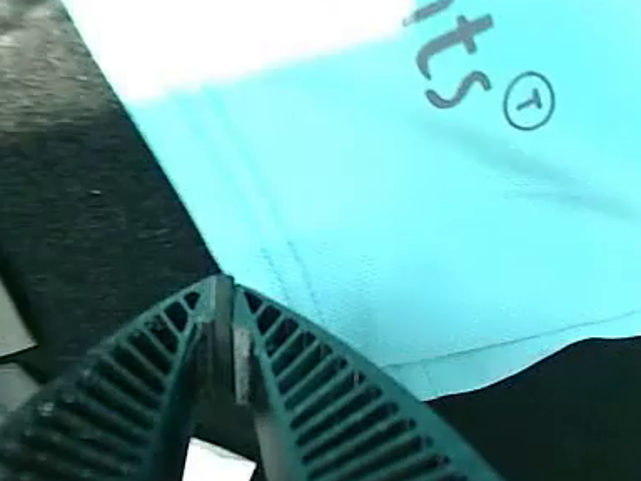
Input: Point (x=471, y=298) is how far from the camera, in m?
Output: 0.174 m
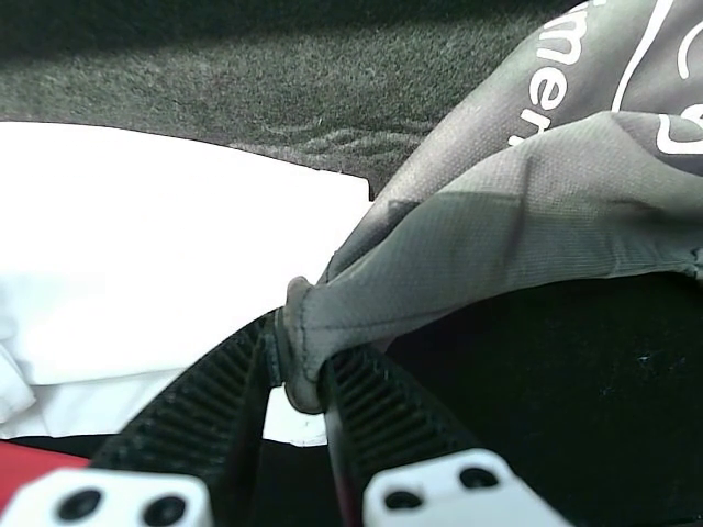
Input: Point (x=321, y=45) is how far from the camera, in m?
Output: 0.179 m
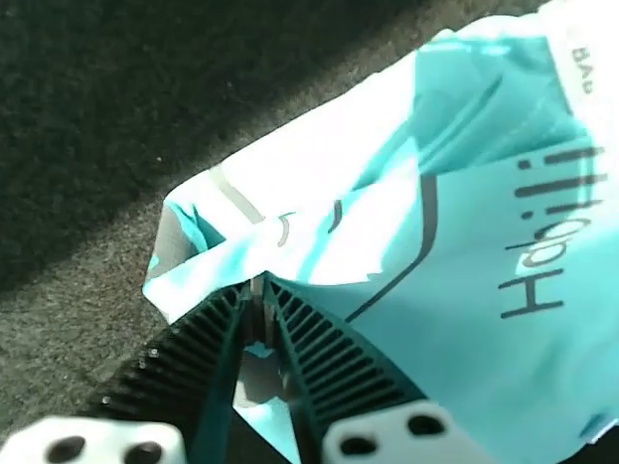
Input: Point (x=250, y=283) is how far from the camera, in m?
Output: 0.132 m
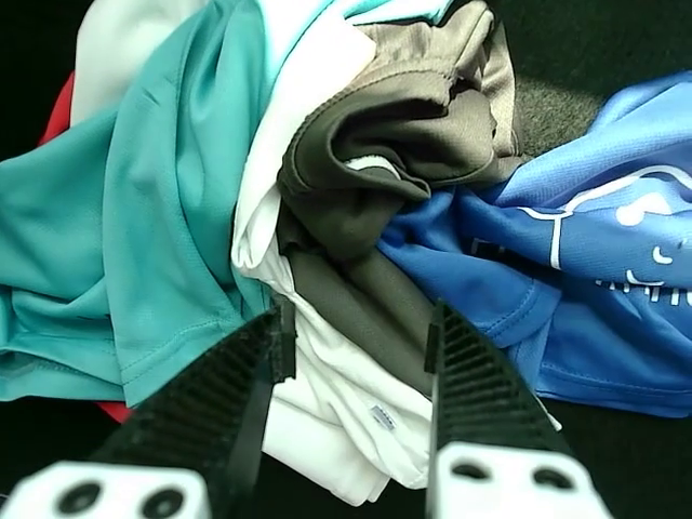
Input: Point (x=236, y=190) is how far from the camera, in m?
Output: 0.239 m
